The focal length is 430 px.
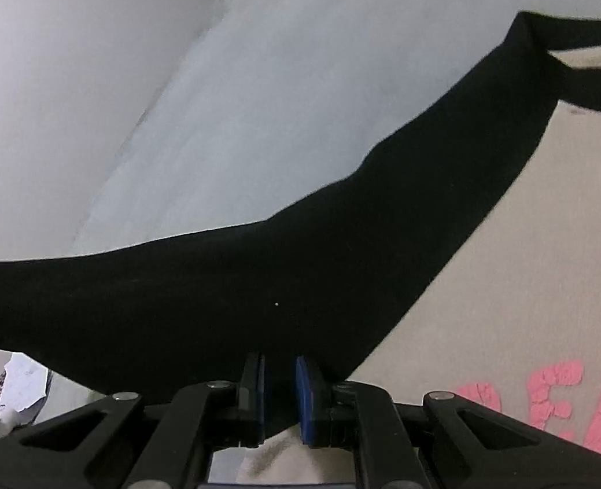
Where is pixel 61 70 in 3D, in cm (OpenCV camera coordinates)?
(-109.5, -82.4, 166.1)

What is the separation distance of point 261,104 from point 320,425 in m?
0.287

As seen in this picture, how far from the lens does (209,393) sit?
0.090m

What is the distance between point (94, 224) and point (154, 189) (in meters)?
0.385

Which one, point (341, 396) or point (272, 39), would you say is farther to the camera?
point (272, 39)

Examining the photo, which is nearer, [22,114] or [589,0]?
[589,0]

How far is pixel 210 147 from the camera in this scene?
0.380 metres

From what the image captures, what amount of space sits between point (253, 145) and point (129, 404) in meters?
0.239

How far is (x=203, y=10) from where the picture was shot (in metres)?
2.109

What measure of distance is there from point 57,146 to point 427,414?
199.6 centimetres

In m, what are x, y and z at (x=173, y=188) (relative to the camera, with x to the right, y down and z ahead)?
(-0.123, -0.055, 0.407)

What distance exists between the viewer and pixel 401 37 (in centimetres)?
21.1

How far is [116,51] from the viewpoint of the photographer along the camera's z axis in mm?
1815

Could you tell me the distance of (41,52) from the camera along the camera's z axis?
1598 mm

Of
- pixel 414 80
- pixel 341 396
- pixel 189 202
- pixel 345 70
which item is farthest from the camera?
pixel 189 202

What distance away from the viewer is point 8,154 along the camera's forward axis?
1539 millimetres

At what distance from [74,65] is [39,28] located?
284 millimetres

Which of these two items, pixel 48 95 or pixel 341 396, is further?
pixel 48 95

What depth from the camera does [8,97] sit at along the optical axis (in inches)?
60.07

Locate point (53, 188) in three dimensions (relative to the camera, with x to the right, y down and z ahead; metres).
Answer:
(-1.081, -0.255, 1.668)

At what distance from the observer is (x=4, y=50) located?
1493 mm

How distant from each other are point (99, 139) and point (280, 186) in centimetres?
185.7

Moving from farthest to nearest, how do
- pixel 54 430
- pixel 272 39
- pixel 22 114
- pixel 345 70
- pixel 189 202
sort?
pixel 22 114 > pixel 272 39 > pixel 189 202 > pixel 345 70 > pixel 54 430
